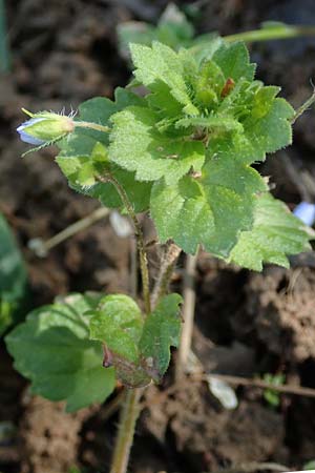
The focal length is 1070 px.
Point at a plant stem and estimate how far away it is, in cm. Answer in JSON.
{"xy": [137, 237], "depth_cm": 14.1}
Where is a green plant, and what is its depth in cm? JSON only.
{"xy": [271, 392], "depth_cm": 17.4}
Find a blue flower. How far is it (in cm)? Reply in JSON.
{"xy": [45, 127], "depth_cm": 13.2}
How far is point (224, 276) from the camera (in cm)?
18.4
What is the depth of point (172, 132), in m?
0.135
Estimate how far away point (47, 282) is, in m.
0.194
